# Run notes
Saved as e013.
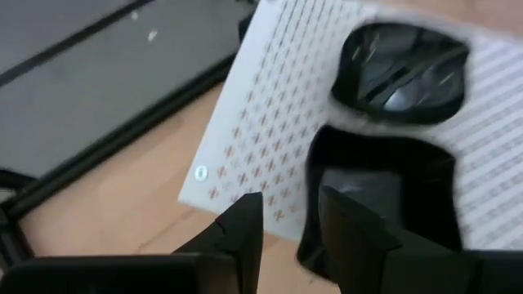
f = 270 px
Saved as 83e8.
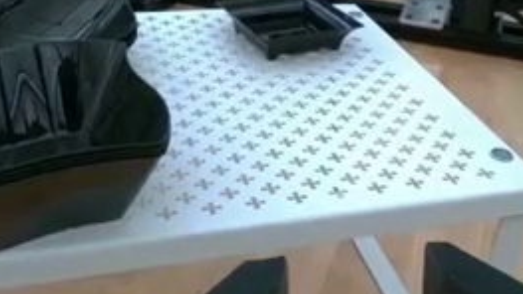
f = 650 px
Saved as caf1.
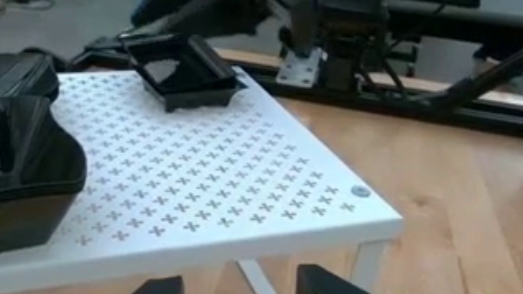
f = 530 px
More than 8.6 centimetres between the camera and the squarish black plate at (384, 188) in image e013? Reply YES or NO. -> YES
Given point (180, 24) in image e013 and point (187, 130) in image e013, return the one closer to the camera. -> point (187, 130) in image e013
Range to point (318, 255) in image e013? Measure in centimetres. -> 13.3
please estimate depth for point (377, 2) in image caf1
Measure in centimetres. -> 69.6
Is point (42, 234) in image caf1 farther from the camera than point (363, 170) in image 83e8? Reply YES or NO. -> NO
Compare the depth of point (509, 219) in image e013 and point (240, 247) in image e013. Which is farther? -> point (509, 219) in image e013
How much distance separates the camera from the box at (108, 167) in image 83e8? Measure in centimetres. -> 18.8
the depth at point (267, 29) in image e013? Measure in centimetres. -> 21.9
